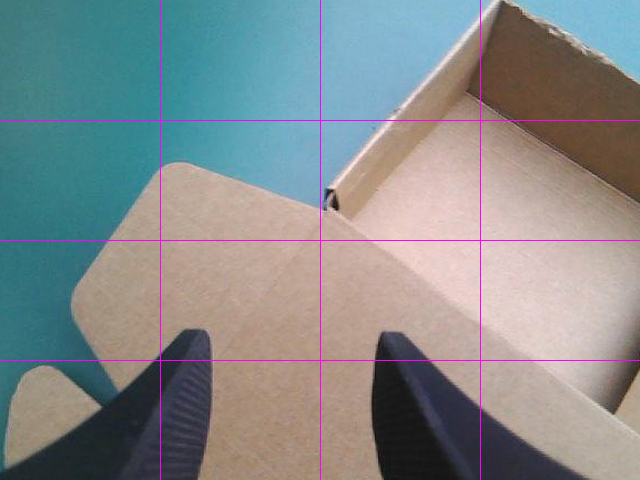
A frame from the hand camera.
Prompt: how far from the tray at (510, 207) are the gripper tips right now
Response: 35.2 cm

